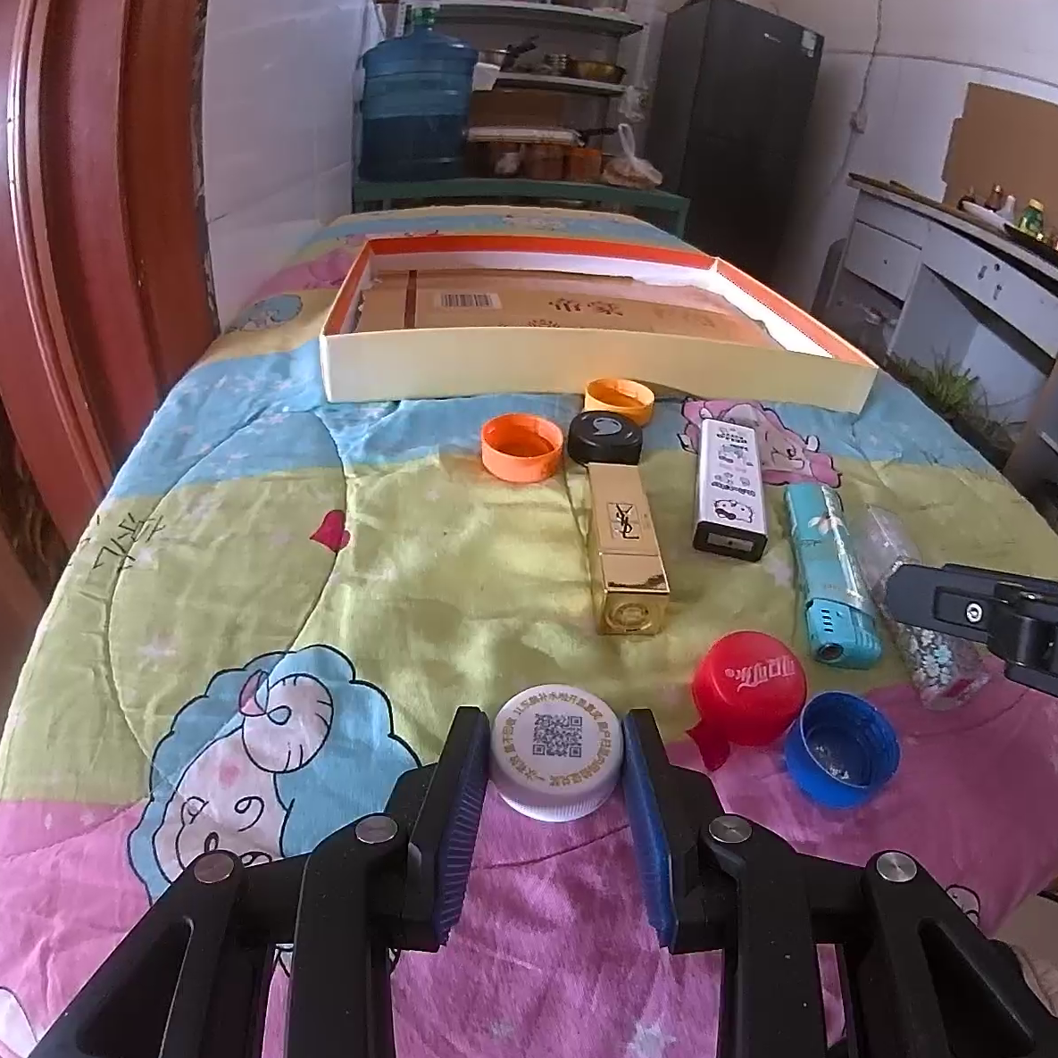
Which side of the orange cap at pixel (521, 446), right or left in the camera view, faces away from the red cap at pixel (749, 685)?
Left.

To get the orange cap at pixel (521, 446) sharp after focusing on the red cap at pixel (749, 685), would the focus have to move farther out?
Yes.

